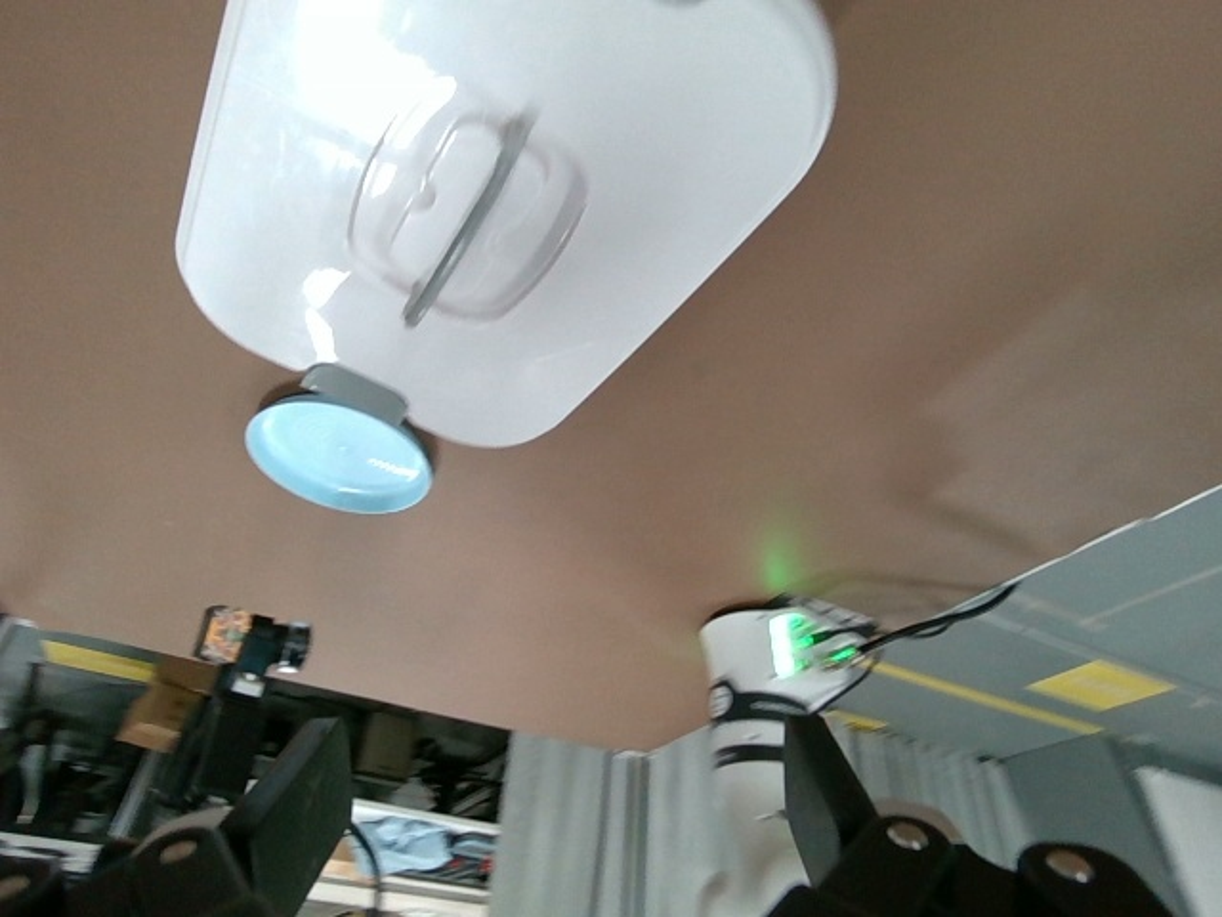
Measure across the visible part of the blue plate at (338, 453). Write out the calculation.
True size ≈ 19.0 cm
Edge pixels: (251, 422), (427, 492)
Size in the image = √((427 - 251)² + (492 - 422)²) = 189 px
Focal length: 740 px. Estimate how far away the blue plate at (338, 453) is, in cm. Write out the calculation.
Distance = focal length · true size / size in the image = 740 · 19.0 / 189 = 74.4 cm
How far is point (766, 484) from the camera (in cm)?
78.0
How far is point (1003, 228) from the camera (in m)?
0.519
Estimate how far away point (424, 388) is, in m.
0.467
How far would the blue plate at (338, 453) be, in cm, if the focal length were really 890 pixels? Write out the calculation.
Distance = focal length · true size / size in the image = 890 · 19.0 / 189 = 89.5 cm
